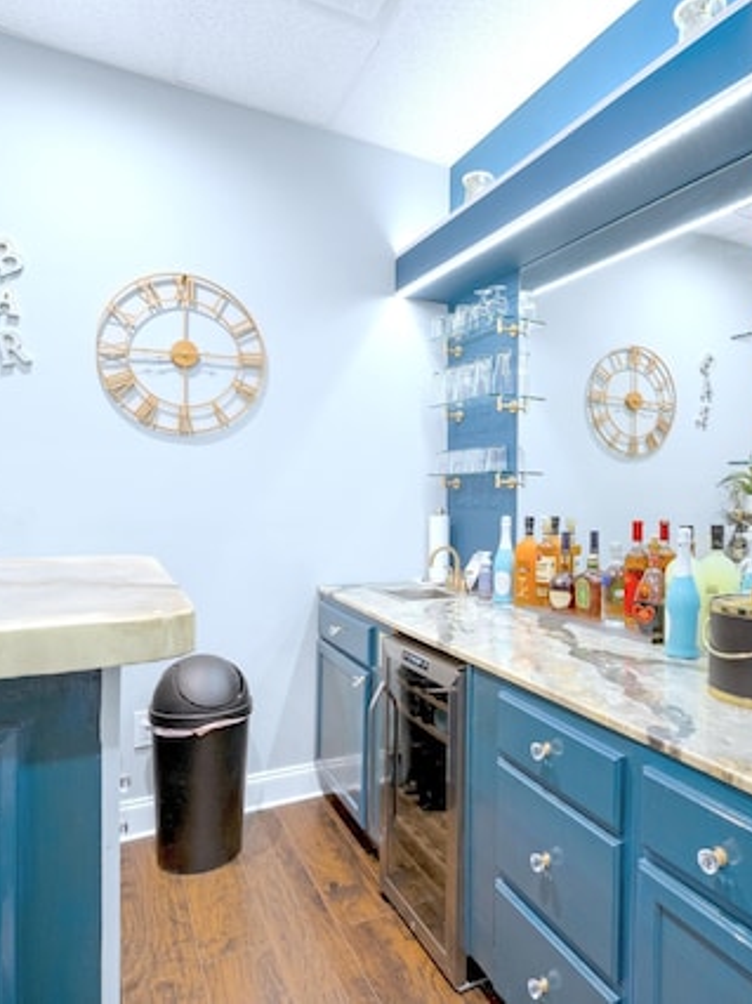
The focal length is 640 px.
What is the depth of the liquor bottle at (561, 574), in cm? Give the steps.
Edges: (567, 528), (561, 611)
Physical span ≈ 29.3 cm
Span in the image = √((567 - 561)² + (611 - 528)²) = 83 px
Distance from the camera = focal length × physical span / span in the image = 640 × 29.3 / 83 = 225.9 cm
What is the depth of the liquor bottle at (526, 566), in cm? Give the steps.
Edges: (526, 516), (523, 606)
Physical span ≈ 33.7 cm
Span in the image = √((526 - 523)² + (606 - 516)²) = 90 px
Distance from the camera = focal length × physical span / span in the image = 640 × 33.7 / 90 = 239.6 cm
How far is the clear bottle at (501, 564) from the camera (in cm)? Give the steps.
Edges: (505, 515), (500, 603)
Physical span ≈ 33.8 cm
Span in the image = √((505 - 500)² + (603 - 515)²) = 88 px
Distance from the camera = focal length × physical span / span in the image = 640 × 33.8 / 88 = 245.8 cm
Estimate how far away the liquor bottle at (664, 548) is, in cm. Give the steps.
Edges: (665, 518), (663, 573)
Physical span ≈ 17.1 cm
Span in the image = √((665 - 663)² + (573 - 518)²) = 55 px
Distance from the camera = focal length × physical span / span in the image = 640 × 17.1 / 55 = 199.0 cm
